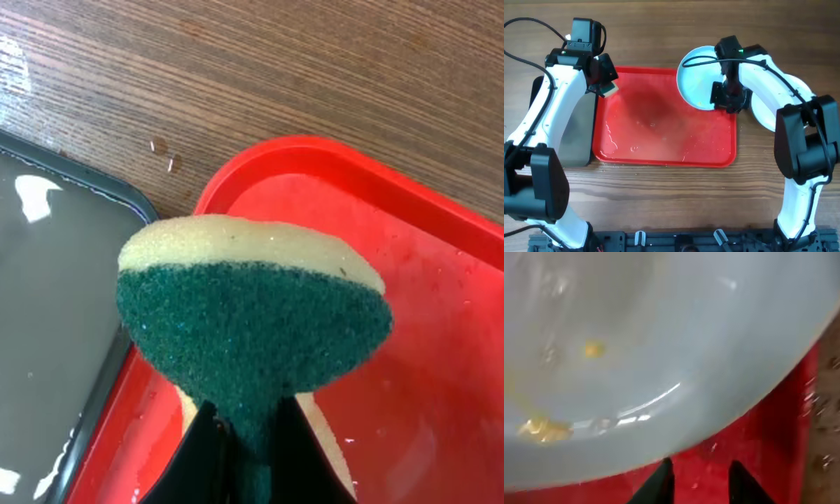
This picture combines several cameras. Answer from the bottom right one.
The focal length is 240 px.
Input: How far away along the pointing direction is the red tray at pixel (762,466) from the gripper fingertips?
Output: Around 20 millimeters.
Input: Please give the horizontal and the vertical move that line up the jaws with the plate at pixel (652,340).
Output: 19 millimeters left and 47 millimeters up.
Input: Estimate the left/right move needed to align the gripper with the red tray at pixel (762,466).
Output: 31 millimeters right.
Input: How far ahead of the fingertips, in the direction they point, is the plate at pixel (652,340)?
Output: Around 21 millimeters.
